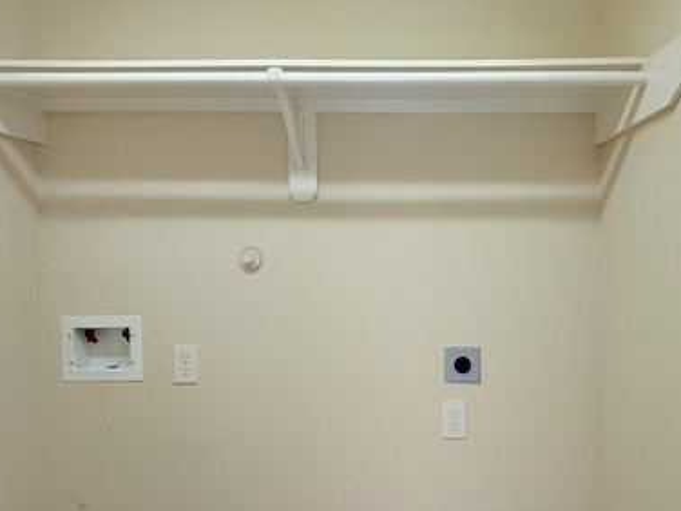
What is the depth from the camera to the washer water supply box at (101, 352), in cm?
157.2
